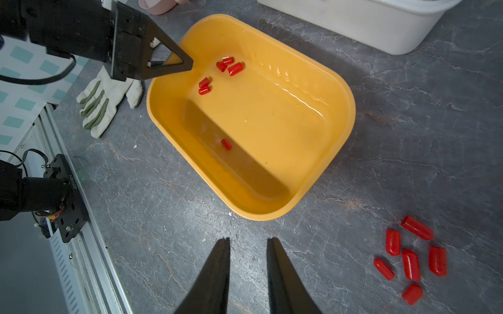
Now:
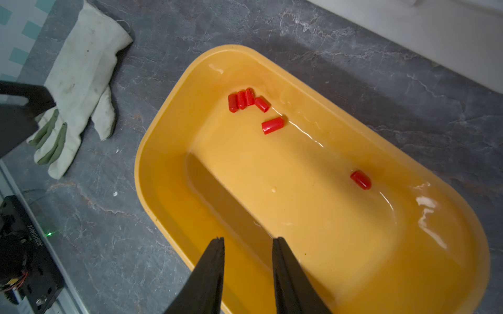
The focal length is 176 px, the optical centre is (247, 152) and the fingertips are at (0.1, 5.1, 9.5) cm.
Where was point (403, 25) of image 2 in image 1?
[325, 15]
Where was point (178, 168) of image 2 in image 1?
[179, 107]
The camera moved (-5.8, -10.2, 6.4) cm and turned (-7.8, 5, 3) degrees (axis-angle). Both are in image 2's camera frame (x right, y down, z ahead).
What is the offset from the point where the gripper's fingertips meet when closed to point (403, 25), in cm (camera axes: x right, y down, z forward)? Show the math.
Same point in image 1: (325, 15)
Lens distortion: small
Corrected for the turn = (325, 15) rotated by (7.8, -5, -3) degrees = (307, -26)
Disparity in x = 307 - 403 = -96 px
Pixels from centre = 307 - 247 = 60 px
Depth = (focal length * move right - pixels from centre * move ahead) / disparity = (176 * (-5.8) - 60 * 6.4) / (-96) = (-1020.8 - 384) / (-96) = -1404.8 / (-96) = 14.6 cm
Right of the camera ~ 13.0 cm
Down from the camera ~ -9.8 cm
From the fingertips = (right, down, depth) - fingertips = (13.0, -9.8, 14.6) - (0.1, 5.1, 9.5) = (12.9, -14.9, 5.1) cm
Between the fingers? no
